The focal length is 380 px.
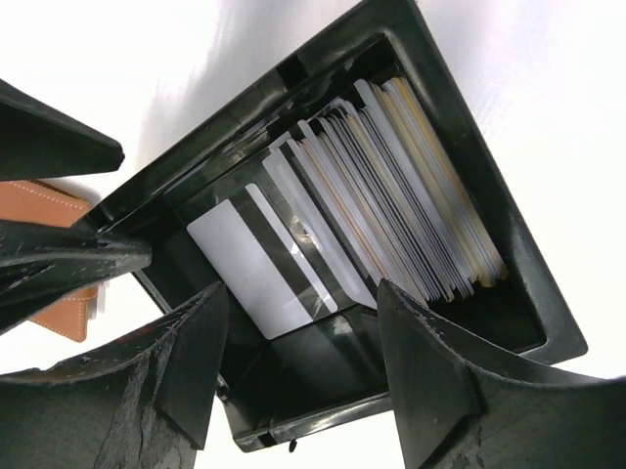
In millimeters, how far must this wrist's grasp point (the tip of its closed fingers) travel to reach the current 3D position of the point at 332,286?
69

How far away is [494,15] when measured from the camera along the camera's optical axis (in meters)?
0.153

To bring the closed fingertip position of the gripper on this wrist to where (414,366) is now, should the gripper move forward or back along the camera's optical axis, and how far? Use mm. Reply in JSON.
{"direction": "back", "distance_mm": 47}

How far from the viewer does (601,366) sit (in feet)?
0.638

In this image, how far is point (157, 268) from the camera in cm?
19.2

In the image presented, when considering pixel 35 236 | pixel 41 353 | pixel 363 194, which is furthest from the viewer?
pixel 41 353

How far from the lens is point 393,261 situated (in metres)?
0.158

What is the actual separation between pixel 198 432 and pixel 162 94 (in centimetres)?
16.6

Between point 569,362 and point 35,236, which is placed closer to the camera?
point 35,236

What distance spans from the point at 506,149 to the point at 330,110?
0.272 ft

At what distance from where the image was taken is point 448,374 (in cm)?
7.8

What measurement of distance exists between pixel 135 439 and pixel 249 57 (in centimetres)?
16.7

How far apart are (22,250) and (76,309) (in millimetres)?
170

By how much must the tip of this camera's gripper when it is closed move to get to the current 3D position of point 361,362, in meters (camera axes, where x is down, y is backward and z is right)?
(0.035, -0.021, 0.025)

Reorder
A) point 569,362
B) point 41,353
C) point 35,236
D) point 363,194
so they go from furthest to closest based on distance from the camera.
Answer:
point 41,353
point 569,362
point 363,194
point 35,236

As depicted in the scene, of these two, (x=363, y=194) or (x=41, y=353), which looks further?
(x=41, y=353)

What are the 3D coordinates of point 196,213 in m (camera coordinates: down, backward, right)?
(-0.014, -0.220, -0.067)

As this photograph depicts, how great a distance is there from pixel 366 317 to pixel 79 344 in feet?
0.737

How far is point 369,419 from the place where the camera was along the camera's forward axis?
0.244 meters

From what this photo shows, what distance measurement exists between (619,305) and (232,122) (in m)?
0.195

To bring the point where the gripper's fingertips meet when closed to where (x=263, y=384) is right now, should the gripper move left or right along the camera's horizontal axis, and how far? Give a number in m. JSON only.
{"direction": "left", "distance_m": 0.022}

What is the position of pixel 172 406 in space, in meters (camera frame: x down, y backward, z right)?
(0.039, -0.088, -0.032)

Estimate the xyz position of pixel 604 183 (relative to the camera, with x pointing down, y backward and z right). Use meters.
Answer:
(-0.024, -0.165, 0.127)

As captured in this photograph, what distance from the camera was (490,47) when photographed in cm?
15.7

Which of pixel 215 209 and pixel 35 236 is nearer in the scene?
pixel 35 236

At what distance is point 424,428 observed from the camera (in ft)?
0.306

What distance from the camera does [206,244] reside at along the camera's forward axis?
0.742 ft
